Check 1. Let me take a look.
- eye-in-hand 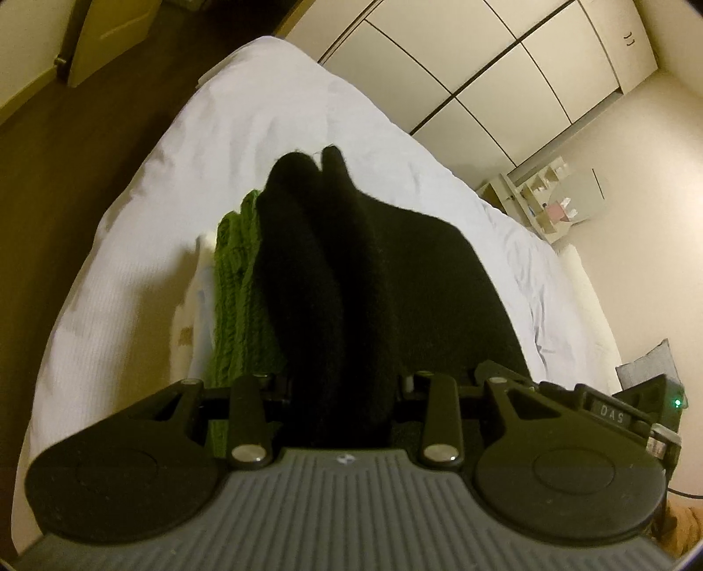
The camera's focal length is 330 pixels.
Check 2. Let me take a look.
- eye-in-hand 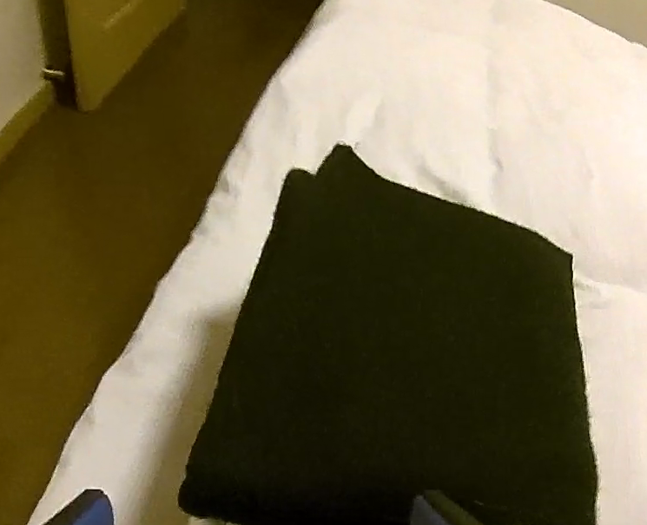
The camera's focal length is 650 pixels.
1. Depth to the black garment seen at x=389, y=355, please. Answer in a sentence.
The distance from the camera to the black garment seen at x=389, y=355 is 1.1 ft.
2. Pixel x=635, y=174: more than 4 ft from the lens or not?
No
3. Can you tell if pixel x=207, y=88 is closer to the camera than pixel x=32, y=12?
No
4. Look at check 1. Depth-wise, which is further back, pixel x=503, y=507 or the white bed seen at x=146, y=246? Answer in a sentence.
Of pixel x=503, y=507 and the white bed seen at x=146, y=246, the one with the larger depth is the white bed seen at x=146, y=246.
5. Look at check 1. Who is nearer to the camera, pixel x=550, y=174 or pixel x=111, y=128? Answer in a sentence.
Between pixel x=550, y=174 and pixel x=111, y=128, the one more in the foreground is pixel x=111, y=128.
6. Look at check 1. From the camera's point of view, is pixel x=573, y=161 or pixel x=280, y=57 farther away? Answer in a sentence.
Between pixel x=280, y=57 and pixel x=573, y=161, the one lying at greater depth is pixel x=573, y=161.
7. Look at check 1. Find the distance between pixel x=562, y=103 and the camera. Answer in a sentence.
The distance between the lens and pixel x=562, y=103 is 6.1 ft.
